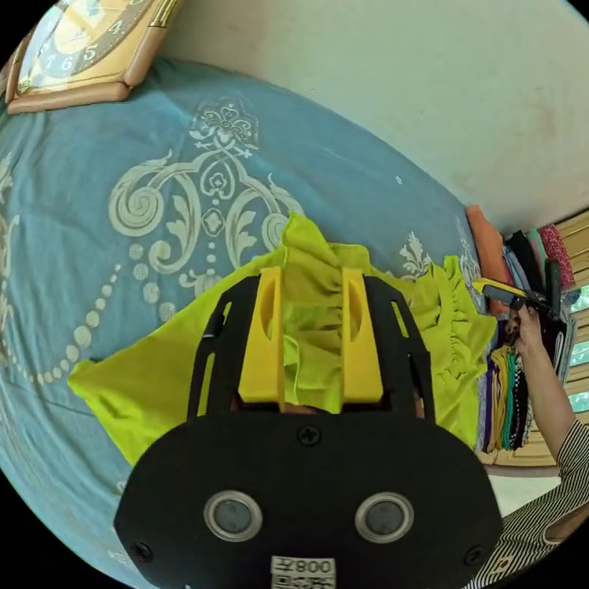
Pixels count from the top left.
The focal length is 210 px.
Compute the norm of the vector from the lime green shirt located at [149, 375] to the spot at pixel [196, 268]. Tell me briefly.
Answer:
About 101 millimeters, straight-line.
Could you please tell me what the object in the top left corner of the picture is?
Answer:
A clock
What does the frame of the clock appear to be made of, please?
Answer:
It appears to be made of wood, or a material with a wood-like look.
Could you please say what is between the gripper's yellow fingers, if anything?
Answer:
A bunched-up part of a lime green garment is between the gripper's yellow fingers.
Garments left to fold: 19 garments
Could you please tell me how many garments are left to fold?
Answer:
There are 19 garments left to fold.
